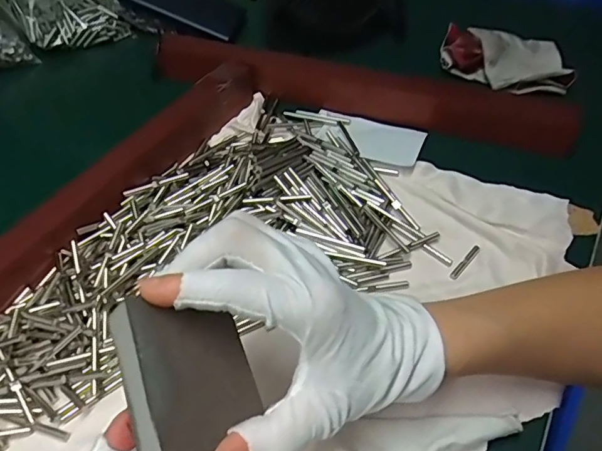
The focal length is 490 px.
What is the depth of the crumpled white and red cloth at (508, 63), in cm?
49.0
